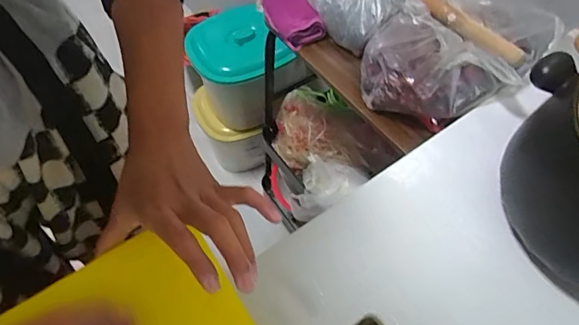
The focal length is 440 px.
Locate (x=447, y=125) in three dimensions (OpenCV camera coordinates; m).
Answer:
(0.222, -0.052, 0.617)

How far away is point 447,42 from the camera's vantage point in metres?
0.614

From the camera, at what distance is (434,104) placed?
0.594m

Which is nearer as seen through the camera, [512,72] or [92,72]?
[92,72]

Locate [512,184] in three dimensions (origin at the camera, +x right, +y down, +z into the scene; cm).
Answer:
(25.2, 2.5, 49.6)

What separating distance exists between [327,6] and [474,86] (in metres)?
0.264

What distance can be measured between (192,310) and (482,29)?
522 mm

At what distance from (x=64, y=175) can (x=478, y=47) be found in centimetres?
54.8

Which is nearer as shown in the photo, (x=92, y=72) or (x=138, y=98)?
(x=138, y=98)

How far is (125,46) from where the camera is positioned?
37.7 centimetres

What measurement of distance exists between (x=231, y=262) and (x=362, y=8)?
0.519m

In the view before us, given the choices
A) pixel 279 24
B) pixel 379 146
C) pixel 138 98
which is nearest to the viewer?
pixel 138 98

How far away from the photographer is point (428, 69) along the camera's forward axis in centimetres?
60.4

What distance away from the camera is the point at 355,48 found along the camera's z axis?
2.275 ft

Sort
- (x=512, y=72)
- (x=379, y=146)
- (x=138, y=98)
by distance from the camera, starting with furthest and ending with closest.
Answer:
1. (x=379, y=146)
2. (x=512, y=72)
3. (x=138, y=98)

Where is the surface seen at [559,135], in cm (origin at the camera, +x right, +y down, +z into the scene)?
(26.2, -2.7, 42.7)

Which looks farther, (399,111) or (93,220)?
(399,111)

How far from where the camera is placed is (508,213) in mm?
501

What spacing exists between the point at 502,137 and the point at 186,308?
417 mm

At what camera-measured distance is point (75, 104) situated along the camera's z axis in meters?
0.443

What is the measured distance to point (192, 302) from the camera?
15.36 inches

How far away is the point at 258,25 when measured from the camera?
1.066 meters

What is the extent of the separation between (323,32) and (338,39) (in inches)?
1.11
